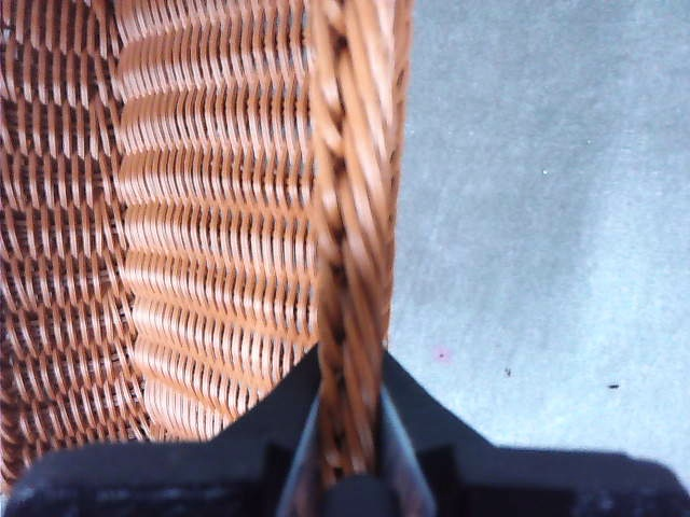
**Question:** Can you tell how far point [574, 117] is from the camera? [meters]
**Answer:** Roughly 0.261 meters.

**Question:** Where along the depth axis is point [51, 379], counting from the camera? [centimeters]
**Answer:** I'd estimate 23.5 centimeters.

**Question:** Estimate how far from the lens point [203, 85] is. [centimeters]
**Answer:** I'd estimate 20.1 centimeters.

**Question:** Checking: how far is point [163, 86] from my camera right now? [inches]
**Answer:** Close to 8.5 inches.

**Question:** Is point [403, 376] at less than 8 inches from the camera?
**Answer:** yep

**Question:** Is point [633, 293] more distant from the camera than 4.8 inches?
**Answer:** yep

